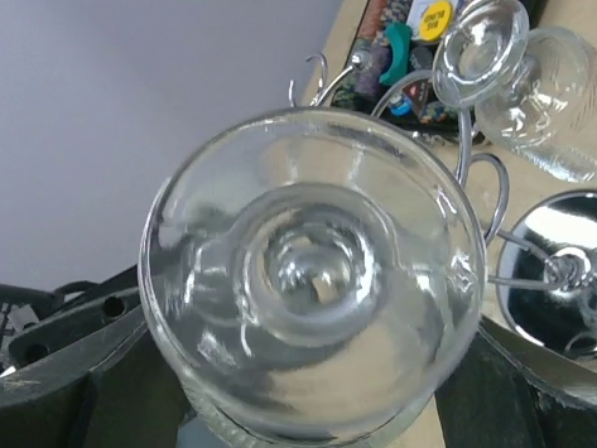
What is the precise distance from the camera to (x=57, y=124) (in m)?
0.802

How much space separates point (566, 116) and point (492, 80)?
1.82 inches

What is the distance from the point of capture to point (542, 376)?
7.7 cm

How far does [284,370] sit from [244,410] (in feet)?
0.038

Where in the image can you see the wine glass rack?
[591,271]

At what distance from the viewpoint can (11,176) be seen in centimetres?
79.8

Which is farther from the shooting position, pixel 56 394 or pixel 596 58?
pixel 596 58

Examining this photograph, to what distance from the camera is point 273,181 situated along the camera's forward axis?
0.364ft

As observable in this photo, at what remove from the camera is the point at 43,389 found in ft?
0.240

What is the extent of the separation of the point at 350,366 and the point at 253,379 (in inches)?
0.81

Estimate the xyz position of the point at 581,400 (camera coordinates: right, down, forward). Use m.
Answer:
(0.037, 0.023, 0.062)

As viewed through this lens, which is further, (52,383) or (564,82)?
(564,82)

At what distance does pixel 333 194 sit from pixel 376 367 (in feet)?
0.126

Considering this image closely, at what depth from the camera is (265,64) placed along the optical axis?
0.913 metres

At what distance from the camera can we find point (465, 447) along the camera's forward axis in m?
0.112

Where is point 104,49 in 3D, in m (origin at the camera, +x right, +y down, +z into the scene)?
(-0.306, -0.274, 0.794)

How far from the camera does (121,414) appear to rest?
0.305 feet

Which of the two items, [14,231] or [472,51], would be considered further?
[14,231]
